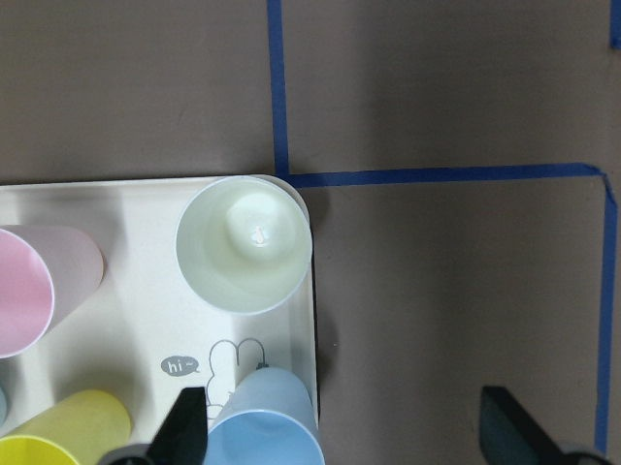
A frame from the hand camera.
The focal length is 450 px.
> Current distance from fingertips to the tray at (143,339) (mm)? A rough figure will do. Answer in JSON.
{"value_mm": 169}
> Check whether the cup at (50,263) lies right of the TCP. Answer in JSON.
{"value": false}
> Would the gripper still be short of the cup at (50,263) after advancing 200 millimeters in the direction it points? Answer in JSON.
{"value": false}
